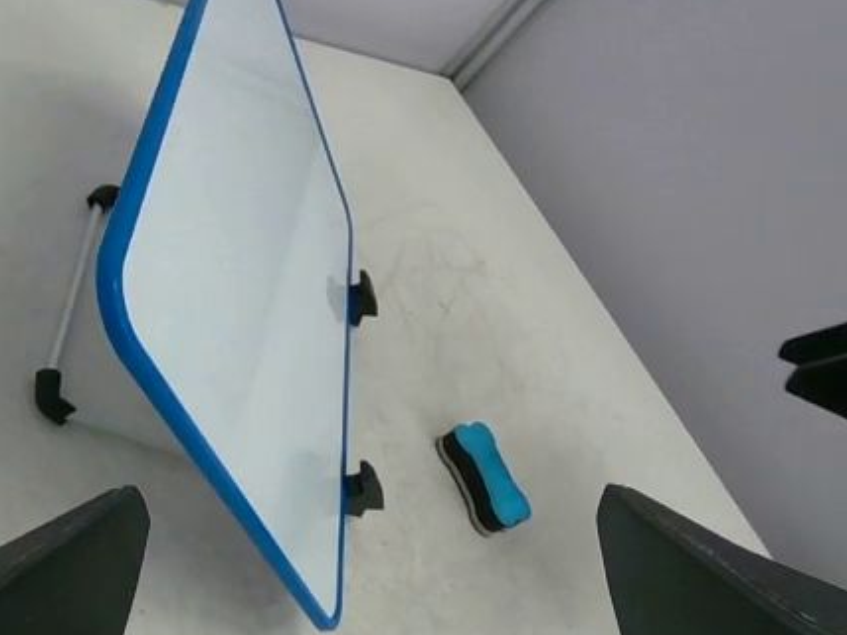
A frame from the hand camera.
- approach-axis distance from fingertips to the blue eraser near x=468, y=452: 21.0 cm
- the blue eraser near x=468, y=452 lateral side vs the fingertips: Right
